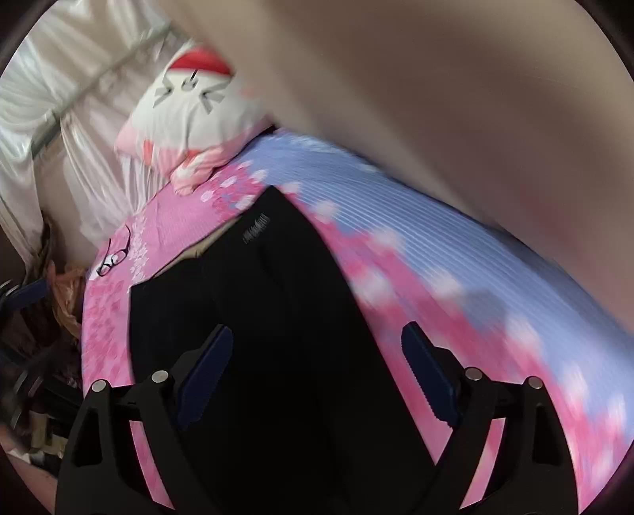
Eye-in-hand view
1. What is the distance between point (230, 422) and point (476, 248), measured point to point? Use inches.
11.2 inches.
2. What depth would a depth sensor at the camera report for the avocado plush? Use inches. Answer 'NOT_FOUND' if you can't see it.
NOT_FOUND
